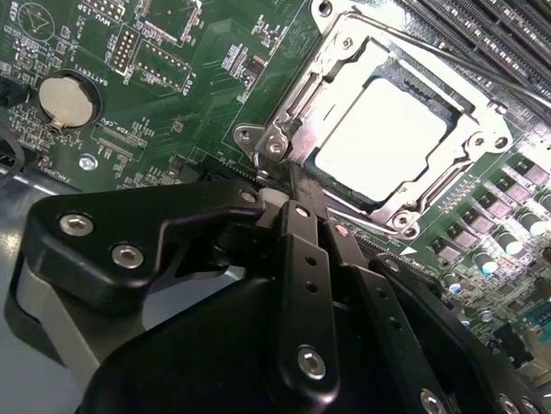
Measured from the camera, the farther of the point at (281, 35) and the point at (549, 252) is the point at (549, 252).
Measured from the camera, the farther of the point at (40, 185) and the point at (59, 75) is the point at (40, 185).
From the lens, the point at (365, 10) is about 12.8 cm away.
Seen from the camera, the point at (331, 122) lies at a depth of 14.4 cm.
